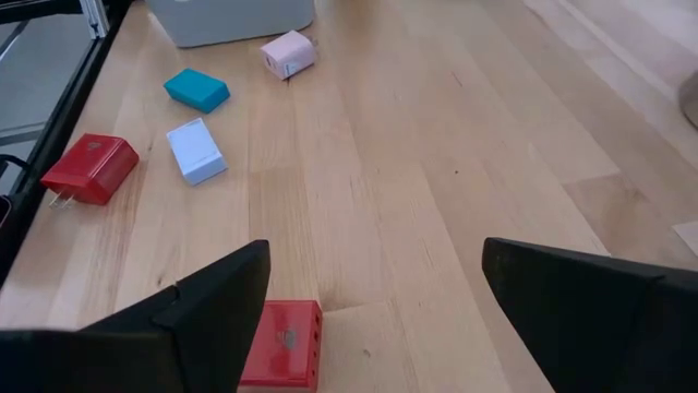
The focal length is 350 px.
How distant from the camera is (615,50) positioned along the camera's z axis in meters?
0.347

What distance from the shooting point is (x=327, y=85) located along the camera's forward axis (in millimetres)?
363

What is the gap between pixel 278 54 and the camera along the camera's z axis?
0.363 meters

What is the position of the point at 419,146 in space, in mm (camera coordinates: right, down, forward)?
(61, -41, 300)

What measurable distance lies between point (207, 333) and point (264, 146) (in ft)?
0.868

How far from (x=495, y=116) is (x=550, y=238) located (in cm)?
12.3

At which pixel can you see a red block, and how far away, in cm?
(281, 343), 18.9 cm

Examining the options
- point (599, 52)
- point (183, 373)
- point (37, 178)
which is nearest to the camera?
point (183, 373)

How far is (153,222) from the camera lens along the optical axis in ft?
0.927

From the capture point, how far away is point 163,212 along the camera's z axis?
288 mm

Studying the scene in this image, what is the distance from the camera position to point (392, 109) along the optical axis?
1.085 feet

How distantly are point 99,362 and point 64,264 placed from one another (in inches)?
11.50

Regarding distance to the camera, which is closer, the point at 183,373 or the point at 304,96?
the point at 183,373

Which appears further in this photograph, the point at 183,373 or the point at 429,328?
the point at 429,328

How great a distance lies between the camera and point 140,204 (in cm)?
29.5

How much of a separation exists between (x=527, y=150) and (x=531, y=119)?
37 millimetres

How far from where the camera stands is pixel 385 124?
1.048 ft

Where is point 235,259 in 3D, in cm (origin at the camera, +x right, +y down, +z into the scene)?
(-2.9, 1.6, 9.0)
